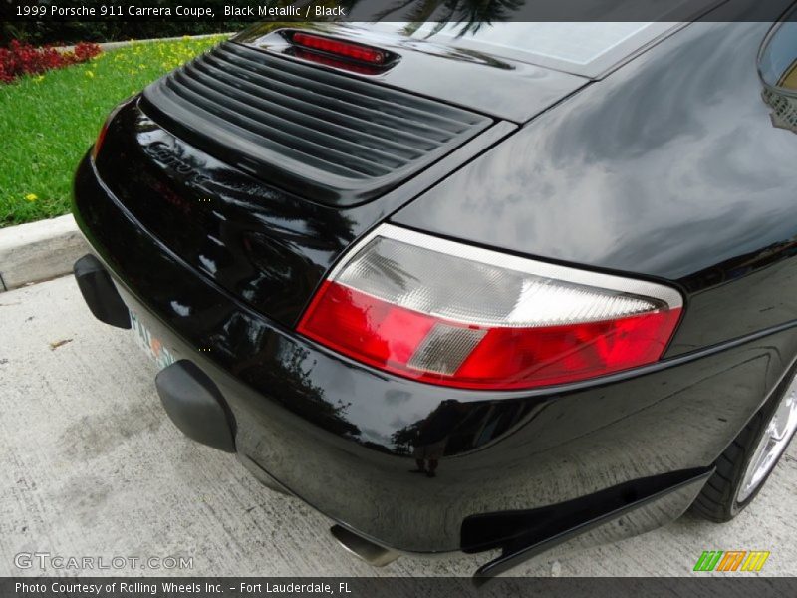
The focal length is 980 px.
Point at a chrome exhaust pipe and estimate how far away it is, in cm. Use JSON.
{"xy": [363, 547], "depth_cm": 142.4}
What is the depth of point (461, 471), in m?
1.275
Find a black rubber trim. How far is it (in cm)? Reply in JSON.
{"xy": [564, 519], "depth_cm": 139.4}
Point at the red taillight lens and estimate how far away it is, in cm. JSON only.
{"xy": [486, 315], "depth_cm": 126.9}
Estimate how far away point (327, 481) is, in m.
1.365
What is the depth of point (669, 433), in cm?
140.5
